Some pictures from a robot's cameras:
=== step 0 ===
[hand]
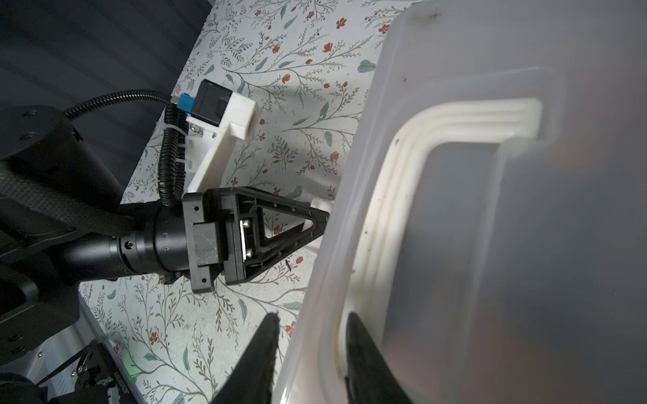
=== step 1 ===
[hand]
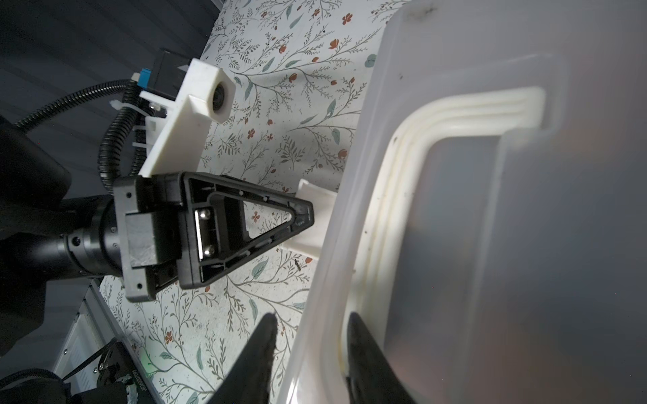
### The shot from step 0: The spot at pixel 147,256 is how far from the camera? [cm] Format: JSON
{"result_cm": 16.7}

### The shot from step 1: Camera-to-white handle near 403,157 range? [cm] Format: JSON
{"result_cm": 9.9}

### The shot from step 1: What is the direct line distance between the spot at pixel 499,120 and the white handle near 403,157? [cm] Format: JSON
{"result_cm": 3.7}

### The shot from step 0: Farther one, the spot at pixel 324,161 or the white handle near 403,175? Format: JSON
{"result": "spot at pixel 324,161"}

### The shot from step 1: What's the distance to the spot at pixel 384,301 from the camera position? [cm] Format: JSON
{"result_cm": 10.0}

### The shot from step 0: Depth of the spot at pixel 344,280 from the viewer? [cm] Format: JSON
{"result_cm": 10.7}

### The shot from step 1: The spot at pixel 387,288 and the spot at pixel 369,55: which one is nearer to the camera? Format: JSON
{"result": "spot at pixel 387,288"}

